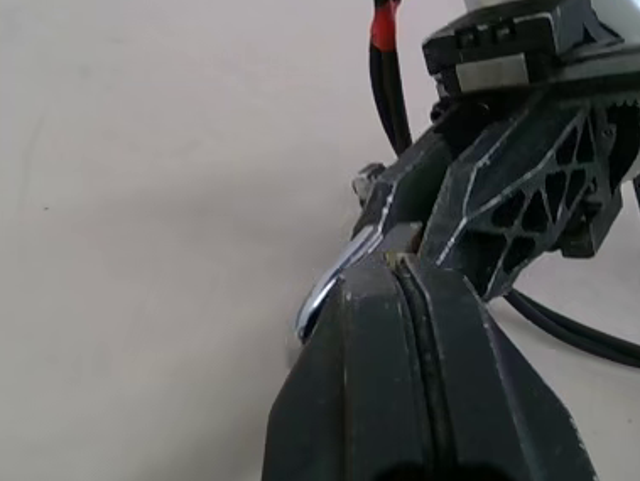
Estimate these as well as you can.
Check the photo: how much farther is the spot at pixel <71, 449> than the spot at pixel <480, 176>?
5.8 cm
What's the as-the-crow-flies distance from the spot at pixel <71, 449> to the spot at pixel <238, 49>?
25.6 cm
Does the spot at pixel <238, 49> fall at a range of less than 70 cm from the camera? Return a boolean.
true
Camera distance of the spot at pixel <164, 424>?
19.5 cm
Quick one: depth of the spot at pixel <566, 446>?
6.3 cm
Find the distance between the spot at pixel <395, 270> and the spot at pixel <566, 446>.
3.1 cm
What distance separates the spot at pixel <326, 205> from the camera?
29.5 cm
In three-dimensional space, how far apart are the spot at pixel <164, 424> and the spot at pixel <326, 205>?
13.1 cm
